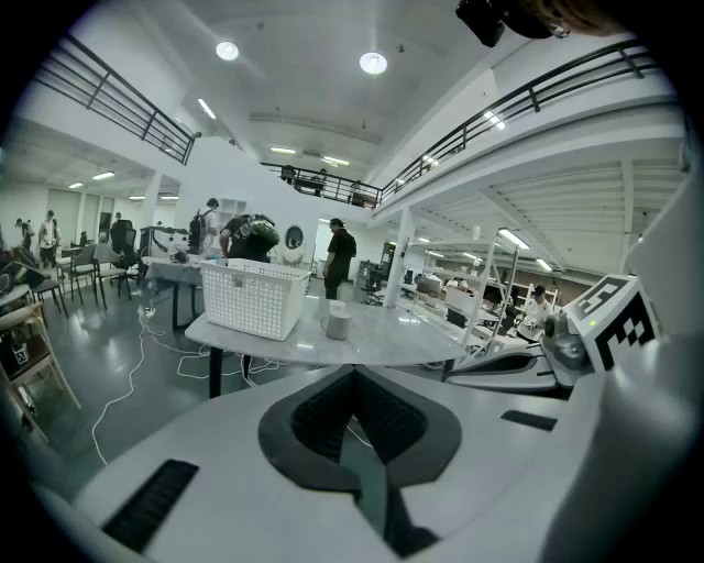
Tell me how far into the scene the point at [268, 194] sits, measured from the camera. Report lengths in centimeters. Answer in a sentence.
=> In camera coordinates, the point at [268, 194] has a depth of 330.7cm.
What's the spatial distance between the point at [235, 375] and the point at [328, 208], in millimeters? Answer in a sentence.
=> The segment joining the point at [235, 375] and the point at [328, 208] has a length of 4885mm.
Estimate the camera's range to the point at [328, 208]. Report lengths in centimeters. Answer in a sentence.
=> The depth of the point at [328, 208] is 484.0cm.
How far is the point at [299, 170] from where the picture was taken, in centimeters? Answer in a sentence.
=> In camera coordinates, the point at [299, 170] has a depth of 450.8cm.
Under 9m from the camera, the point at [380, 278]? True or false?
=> true
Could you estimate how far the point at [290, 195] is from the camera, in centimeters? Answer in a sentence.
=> Looking through the camera, the point at [290, 195] is about 350.9cm away.
